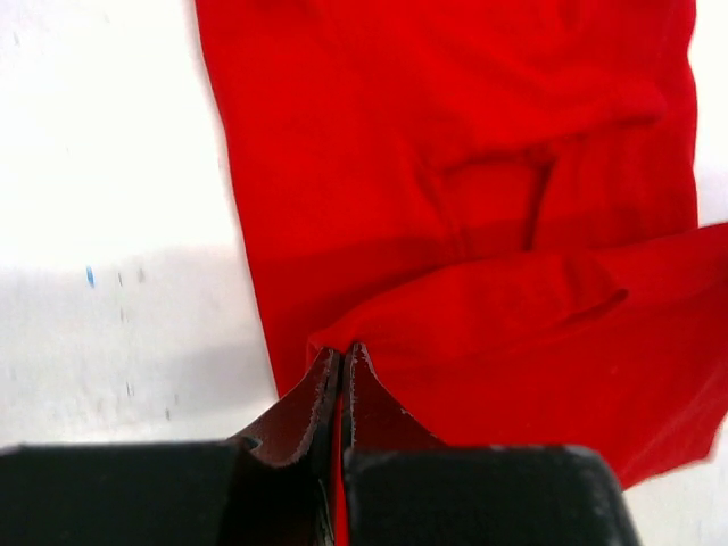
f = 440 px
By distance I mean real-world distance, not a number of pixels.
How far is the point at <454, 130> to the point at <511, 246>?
approx. 6.4 cm
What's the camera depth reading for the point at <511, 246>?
approx. 22.2 cm
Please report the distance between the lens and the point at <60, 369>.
approx. 17.0 cm
